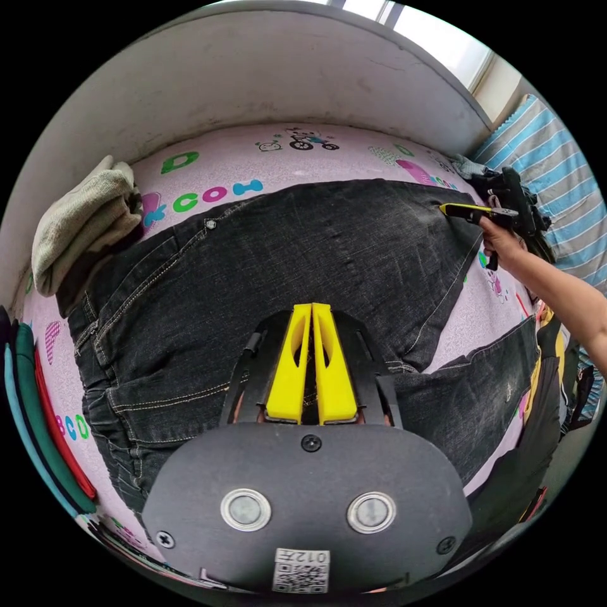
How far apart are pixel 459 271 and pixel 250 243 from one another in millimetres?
365

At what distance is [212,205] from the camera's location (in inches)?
8.84

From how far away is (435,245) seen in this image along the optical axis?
26.1 cm

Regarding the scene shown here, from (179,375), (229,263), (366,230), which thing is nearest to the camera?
(179,375)

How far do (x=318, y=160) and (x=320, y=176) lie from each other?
6.6 cm

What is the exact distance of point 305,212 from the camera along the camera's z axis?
0.744ft

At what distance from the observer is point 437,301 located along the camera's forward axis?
0.734 feet

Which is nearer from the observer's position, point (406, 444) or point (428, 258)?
point (406, 444)

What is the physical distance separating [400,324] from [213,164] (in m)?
0.436

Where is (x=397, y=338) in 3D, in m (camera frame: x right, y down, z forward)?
(0.108, 0.036, 0.190)

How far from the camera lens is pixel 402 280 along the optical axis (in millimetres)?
223

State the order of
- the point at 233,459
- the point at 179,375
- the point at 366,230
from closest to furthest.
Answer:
the point at 233,459 → the point at 179,375 → the point at 366,230

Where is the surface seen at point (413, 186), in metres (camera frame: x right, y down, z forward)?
(0.263, -0.292, 0.320)

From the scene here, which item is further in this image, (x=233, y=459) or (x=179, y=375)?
(x=179, y=375)

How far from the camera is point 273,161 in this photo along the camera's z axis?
0.280 meters

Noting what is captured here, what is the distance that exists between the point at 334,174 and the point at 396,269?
23.1 centimetres

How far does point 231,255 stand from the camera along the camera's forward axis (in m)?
0.188

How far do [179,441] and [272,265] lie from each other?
21.7 centimetres

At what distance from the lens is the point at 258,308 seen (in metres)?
0.178

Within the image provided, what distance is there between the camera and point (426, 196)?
0.318 m

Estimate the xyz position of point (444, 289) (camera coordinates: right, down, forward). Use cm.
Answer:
(22.5, -3.0, 23.4)

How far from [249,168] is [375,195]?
0.788 feet
